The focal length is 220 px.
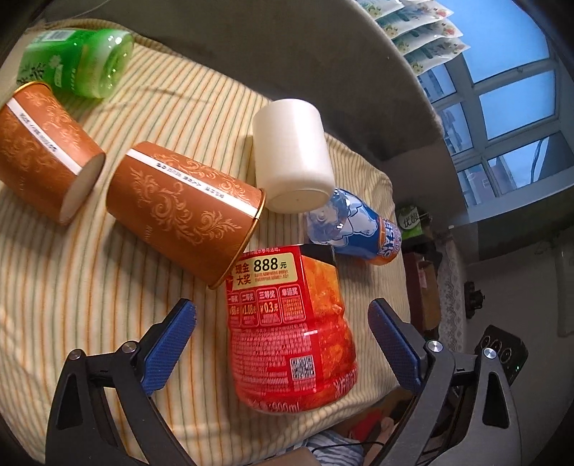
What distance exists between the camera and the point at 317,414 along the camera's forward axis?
0.556ft

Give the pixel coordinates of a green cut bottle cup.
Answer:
[77,62]

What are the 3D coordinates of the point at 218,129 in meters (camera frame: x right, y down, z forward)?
(-0.063, -0.106, 0.191)

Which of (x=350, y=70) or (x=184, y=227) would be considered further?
(x=350, y=70)

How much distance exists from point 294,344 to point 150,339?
6.9 cm

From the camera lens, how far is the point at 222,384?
0.428 ft

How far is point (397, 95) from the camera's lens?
28.6 centimetres

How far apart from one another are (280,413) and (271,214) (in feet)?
0.541

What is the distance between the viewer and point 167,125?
15.4 centimetres

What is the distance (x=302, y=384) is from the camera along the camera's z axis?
0.094 meters

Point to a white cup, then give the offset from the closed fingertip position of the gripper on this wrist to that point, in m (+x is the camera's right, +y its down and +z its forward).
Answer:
[292,161], offset (0.008, -0.092, 0.028)

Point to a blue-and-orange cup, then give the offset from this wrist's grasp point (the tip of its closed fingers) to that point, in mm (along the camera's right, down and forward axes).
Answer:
(353, 225), offset (64, -46, 62)

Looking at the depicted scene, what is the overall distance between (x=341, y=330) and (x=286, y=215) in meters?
0.132

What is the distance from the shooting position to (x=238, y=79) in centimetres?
26.0

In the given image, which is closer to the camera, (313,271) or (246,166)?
(313,271)

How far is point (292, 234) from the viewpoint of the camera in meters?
0.217

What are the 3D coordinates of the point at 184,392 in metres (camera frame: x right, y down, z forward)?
(-0.066, 0.104, 0.111)

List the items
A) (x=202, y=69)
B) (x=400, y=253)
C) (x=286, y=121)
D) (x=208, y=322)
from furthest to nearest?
1. (x=400, y=253)
2. (x=202, y=69)
3. (x=286, y=121)
4. (x=208, y=322)

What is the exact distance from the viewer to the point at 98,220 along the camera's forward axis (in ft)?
0.350

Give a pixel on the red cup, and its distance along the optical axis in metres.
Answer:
(185, 212), 0.098 metres

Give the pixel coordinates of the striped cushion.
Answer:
[89, 286]

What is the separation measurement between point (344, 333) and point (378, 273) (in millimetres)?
221
